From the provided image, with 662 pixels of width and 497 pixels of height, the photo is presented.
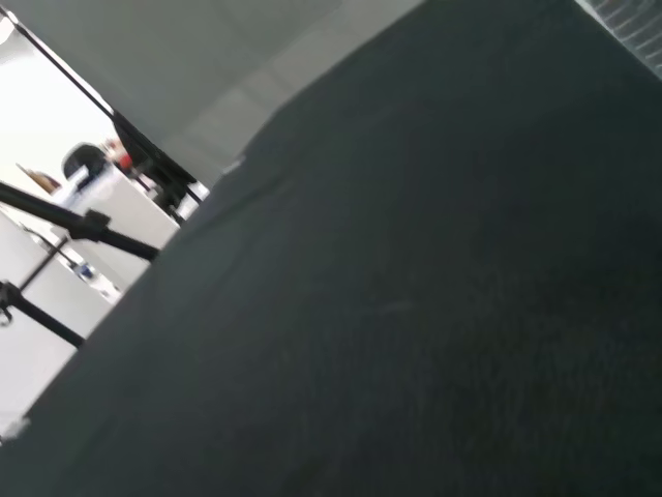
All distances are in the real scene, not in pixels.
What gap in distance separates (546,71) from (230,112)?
178.3 centimetres

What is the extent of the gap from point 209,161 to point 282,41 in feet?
1.986

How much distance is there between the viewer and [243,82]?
6.364ft

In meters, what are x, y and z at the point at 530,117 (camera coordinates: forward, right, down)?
(0.325, 0.100, -0.068)

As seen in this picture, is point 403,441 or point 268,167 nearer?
point 403,441

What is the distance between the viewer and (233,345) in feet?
1.225

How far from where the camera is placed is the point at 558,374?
18.6 centimetres

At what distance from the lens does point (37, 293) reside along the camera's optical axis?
285.2cm

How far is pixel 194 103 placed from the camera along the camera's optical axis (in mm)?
2064

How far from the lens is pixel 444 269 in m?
0.272

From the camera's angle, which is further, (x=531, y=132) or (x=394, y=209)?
(x=394, y=209)

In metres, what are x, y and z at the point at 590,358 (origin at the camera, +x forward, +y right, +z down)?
(0.182, 0.073, 0.031)

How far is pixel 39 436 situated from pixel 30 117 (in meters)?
6.829

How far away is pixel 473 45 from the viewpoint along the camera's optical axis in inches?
19.29

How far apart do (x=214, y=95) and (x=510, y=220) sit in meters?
1.868

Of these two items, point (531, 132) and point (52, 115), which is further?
point (52, 115)

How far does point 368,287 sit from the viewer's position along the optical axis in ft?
1.011

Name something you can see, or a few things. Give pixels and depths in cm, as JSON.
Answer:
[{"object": "black cloth", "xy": [414, 311], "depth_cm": 26.4}]
